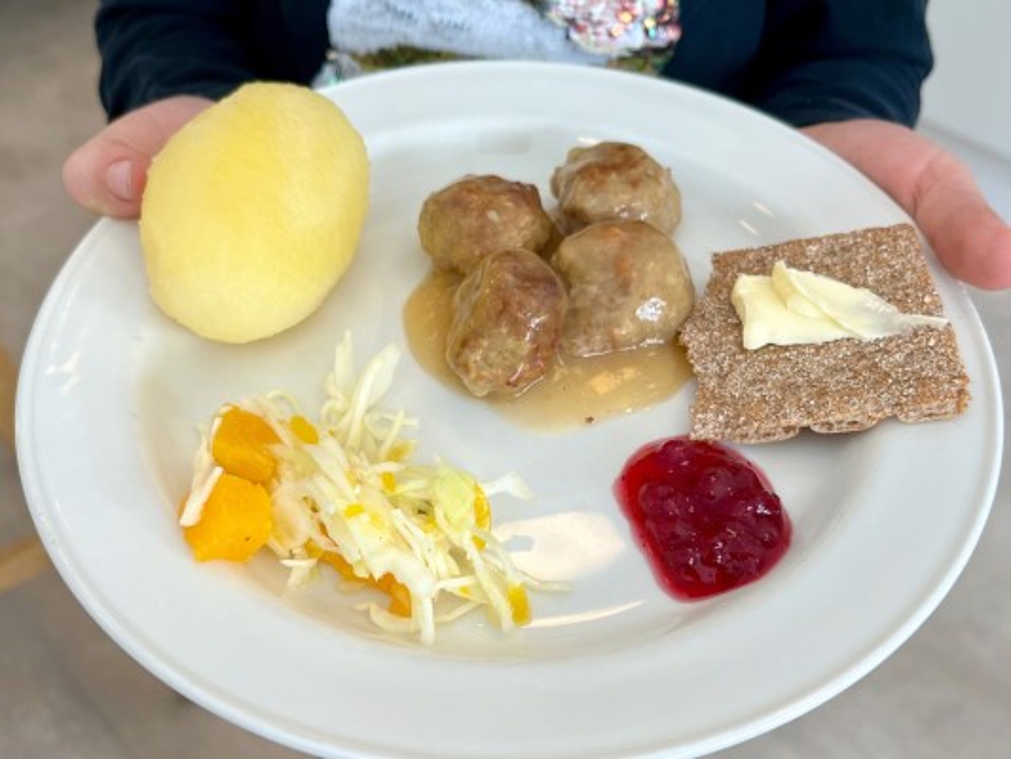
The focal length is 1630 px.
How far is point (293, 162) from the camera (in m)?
0.420
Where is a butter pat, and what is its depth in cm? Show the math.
Pixel: (814, 310)
Edge pixels: (731, 300), (947, 321)
Size in pixels = √((947 - 731)² + (321 - 300)²) = 217 px
Real size ≈ 5.6 cm
Depth = focal length · real size / size in pixels = 1630 · 5.6 / 217 = 42.1 cm
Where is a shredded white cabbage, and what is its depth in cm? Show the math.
Pixel: (384, 505)
Edge pixels: (266, 395), (513, 627)
Size in pixels = √((513 - 266)² + (627 - 395)²) = 339 px
Real size ≈ 8.0 cm
Depth = focal length · real size / size in pixels = 1630 · 8.0 / 339 = 38.5 cm
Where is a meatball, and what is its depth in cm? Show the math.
Pixel: (505, 323)
Edge pixels: (478, 397), (530, 253)
Size in pixels = √((530 - 478)² + (397 - 253)²) = 153 px
Real size ≈ 3.9 cm
Depth = focal length · real size / size in pixels = 1630 · 3.9 / 153 = 41.5 cm
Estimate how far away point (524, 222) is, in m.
0.440
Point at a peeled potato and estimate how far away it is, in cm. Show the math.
Pixel: (255, 211)
Edge pixels: (190, 329), (317, 93)
Size in pixels = √((317 - 190)² + (329 - 93)²) = 268 px
Real size ≈ 6.8 cm
Depth = focal length · real size / size in pixels = 1630 · 6.8 / 268 = 41.4 cm
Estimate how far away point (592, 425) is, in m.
0.421
